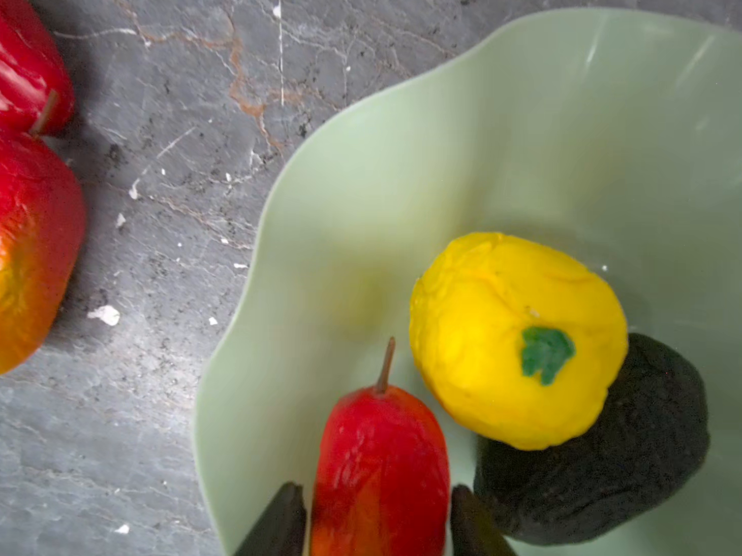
[request] If I widen the canvas only on the side where the dark oval fruit @ (558, 493) lies relative to the gripper, do I extend the right or left edge?
[reply] Right.
[request] Measuring the dark oval fruit @ (558, 493)'s sideways offset from the gripper along the camera's right-to-left axis, is it positive or negative?
[reply] Negative.
[request] Someone sees this photo directly on a screen. Which half, left or right, should they look at to find the yellow fruit @ (517, 320)?
[reply] Right.
